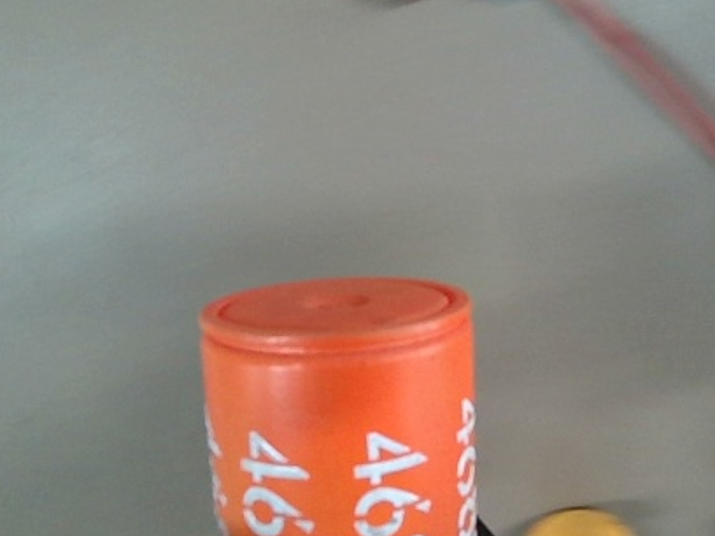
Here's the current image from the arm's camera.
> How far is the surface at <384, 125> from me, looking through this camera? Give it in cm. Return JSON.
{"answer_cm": 23.7}
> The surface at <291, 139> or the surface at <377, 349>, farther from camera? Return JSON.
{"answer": "surface at <291, 139>"}
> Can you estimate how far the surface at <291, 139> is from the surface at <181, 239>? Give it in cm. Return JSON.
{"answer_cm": 5.6}
